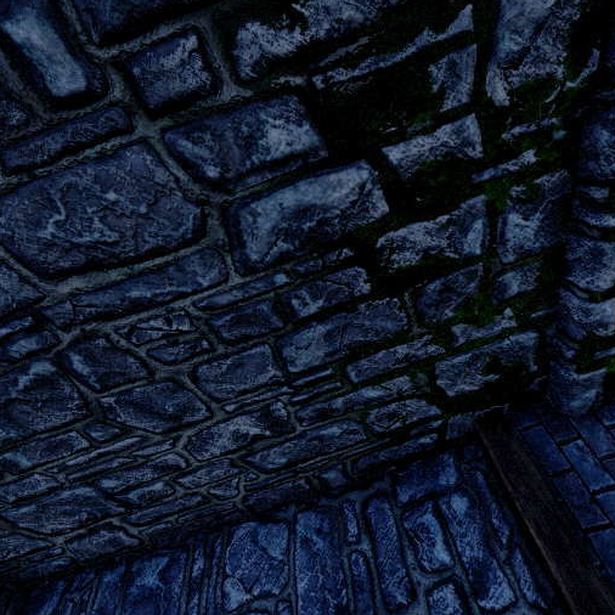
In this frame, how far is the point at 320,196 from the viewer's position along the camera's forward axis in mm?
1890

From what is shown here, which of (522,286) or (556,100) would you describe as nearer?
(556,100)

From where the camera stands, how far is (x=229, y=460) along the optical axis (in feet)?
10.4

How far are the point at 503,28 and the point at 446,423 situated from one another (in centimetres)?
273

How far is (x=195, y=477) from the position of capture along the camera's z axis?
325 centimetres

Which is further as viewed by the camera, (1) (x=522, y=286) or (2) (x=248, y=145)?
(1) (x=522, y=286)

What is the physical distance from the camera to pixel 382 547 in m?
3.16

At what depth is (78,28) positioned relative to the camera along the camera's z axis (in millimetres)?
1407

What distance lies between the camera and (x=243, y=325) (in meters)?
2.34

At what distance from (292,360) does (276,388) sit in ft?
0.91

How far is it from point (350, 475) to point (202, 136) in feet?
9.91

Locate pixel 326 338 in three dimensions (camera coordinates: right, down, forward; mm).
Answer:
(126, 190, 2479)

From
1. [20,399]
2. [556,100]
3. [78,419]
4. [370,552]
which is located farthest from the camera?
[370,552]

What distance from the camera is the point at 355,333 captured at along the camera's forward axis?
2481mm

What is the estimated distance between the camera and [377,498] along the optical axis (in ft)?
11.3

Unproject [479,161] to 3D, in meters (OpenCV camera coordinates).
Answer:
(0.86, -0.73, 1.85)

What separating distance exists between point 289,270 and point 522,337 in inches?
68.6

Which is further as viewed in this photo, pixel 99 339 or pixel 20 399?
pixel 20 399

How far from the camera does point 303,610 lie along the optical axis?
10.1 ft

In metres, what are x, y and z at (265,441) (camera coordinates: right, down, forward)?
(-0.31, 1.02, 3.07)

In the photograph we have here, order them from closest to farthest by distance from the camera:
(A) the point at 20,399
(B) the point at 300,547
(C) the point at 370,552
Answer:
(A) the point at 20,399, (C) the point at 370,552, (B) the point at 300,547

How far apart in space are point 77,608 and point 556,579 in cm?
398

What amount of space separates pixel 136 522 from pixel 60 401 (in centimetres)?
161
